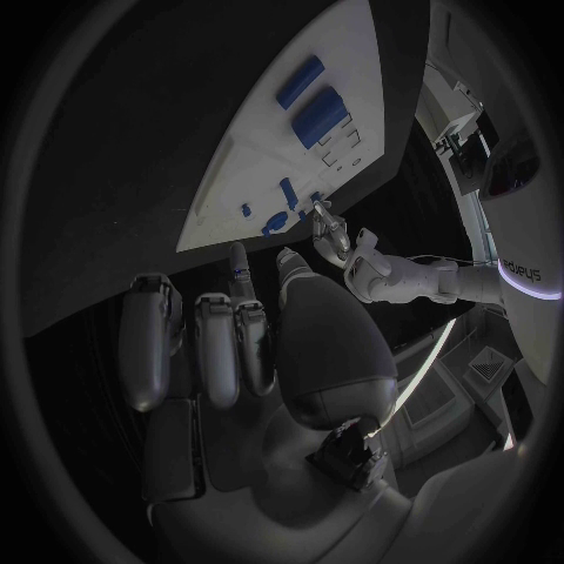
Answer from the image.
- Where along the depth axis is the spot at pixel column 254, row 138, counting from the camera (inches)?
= 6
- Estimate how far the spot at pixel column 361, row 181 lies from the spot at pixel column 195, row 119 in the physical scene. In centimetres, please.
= 53
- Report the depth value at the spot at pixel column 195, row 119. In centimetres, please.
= 11
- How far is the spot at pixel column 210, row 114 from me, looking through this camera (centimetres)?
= 11
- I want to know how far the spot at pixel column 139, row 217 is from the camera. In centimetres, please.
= 16
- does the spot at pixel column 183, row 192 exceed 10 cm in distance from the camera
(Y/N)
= Y
